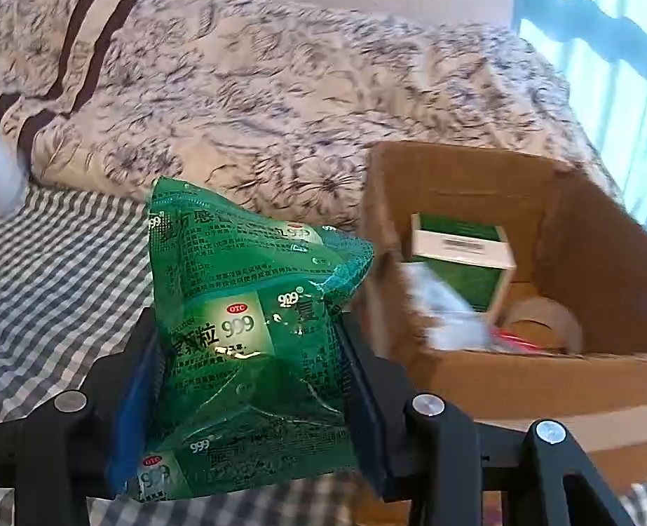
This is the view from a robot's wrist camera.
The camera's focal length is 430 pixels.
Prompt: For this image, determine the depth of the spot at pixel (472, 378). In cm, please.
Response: About 16.4 centimeters.

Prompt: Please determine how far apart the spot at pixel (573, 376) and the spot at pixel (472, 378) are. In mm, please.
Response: About 48 millimeters.

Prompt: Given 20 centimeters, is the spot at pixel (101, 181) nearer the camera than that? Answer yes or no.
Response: No.

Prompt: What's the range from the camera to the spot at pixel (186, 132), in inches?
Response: About 22.8 inches.

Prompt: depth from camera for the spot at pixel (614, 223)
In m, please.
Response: About 0.316 meters.

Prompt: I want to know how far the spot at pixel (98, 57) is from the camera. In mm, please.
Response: About 719 millimeters.

